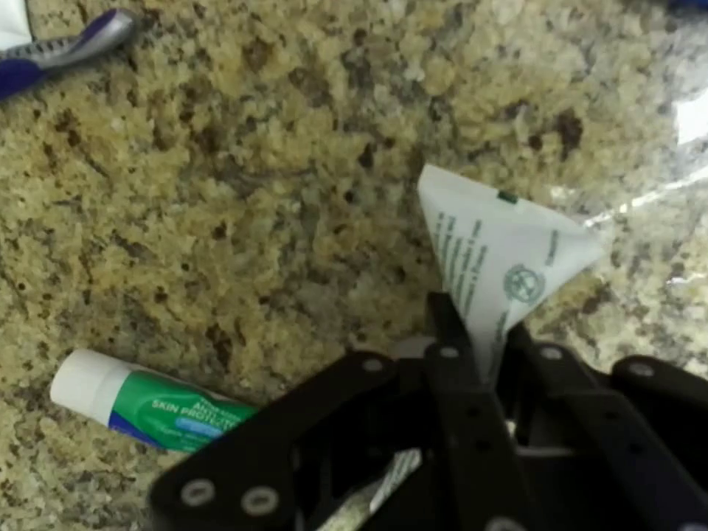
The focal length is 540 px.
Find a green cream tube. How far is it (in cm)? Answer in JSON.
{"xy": [155, 408], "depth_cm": 20.0}
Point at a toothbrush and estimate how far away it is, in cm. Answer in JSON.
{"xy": [17, 68], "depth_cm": 18.6}
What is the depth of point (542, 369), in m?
0.12
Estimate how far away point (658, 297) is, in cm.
18.6
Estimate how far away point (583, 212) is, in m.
0.18
